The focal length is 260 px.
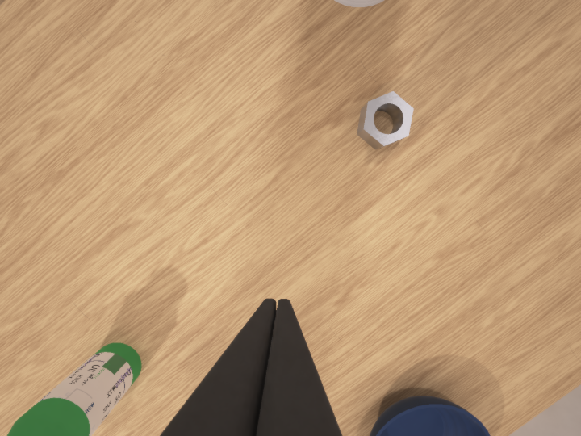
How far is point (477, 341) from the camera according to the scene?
0.838 ft

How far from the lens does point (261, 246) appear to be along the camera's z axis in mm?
242

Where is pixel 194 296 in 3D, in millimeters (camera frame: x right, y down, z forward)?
(-93, 76, 246)

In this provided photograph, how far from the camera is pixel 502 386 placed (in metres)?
0.26

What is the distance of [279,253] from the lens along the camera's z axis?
0.24 m

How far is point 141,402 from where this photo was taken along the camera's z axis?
256 millimetres

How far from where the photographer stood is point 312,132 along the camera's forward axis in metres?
0.23

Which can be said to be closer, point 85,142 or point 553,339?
point 85,142

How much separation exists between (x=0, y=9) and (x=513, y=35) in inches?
17.43

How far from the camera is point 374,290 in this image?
0.25 m

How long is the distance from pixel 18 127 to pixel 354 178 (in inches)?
11.94

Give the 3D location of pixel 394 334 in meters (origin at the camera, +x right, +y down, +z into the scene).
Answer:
(0.104, 0.116, 0.253)

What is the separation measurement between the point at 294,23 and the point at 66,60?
0.20 m

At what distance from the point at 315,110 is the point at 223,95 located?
3.26 inches

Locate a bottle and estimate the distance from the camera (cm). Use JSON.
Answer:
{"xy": [83, 396], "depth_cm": 19.0}

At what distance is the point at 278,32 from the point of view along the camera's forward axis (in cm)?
22.2

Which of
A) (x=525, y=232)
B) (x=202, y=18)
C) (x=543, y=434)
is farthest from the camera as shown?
(x=543, y=434)

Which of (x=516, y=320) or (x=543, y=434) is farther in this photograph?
(x=543, y=434)

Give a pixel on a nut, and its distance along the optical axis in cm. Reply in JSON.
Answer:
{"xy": [396, 114], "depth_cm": 22.0}
